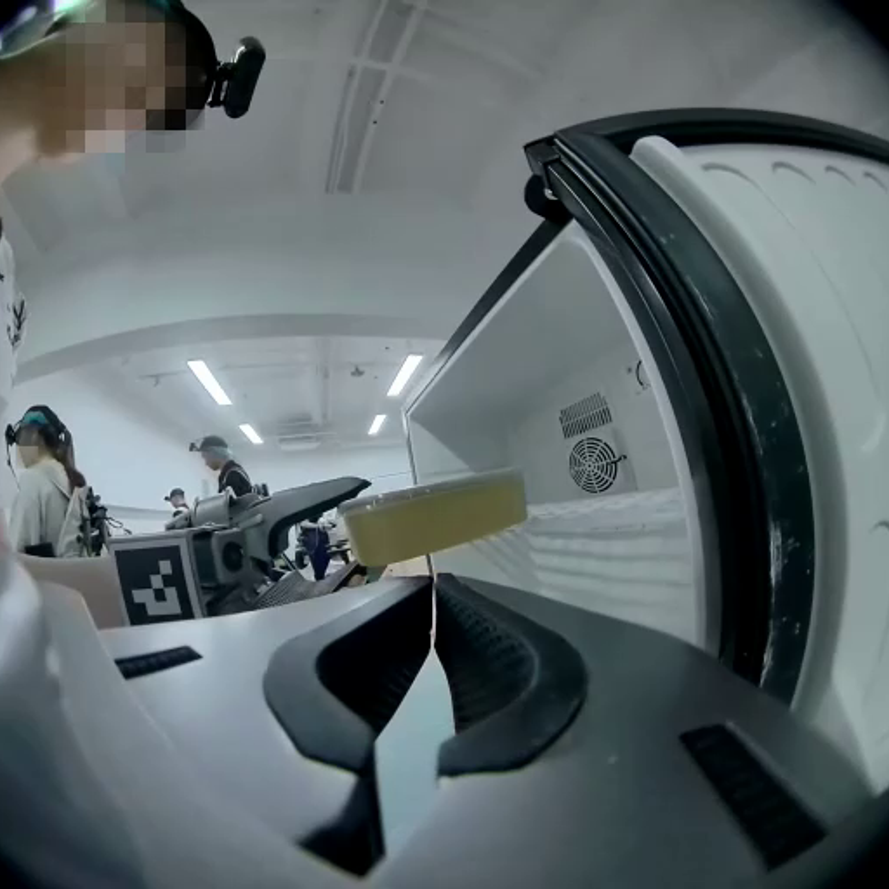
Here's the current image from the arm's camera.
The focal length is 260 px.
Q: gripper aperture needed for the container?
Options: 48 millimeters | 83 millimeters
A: 48 millimeters
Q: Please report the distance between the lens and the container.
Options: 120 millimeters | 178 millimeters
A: 178 millimeters
